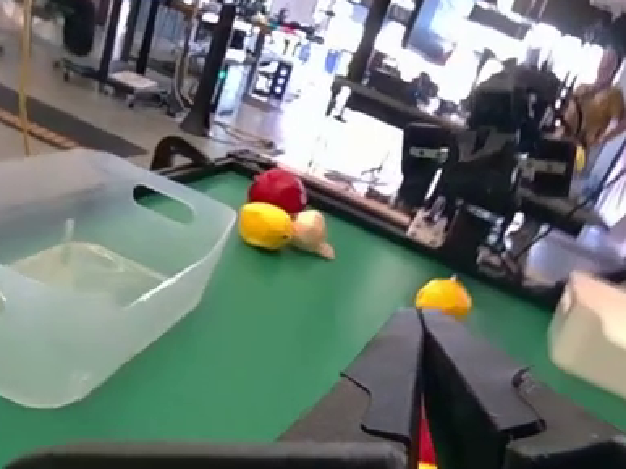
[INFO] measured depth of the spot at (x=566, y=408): 6.1 cm
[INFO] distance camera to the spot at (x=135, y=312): 33.3 cm
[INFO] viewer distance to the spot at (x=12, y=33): 513.0 cm
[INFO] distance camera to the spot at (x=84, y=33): 457.9 cm
